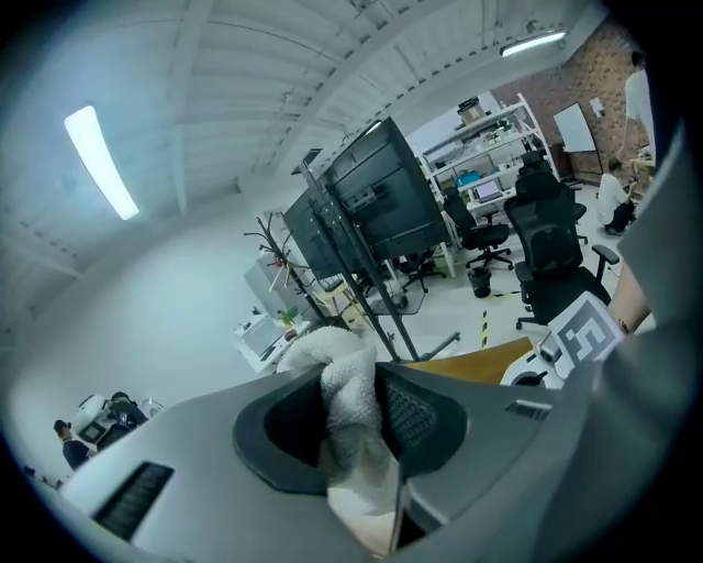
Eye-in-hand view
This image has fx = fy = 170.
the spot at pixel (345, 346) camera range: 0.3 feet
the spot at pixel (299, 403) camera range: 0.2 feet
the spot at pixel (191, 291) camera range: 5.3 feet
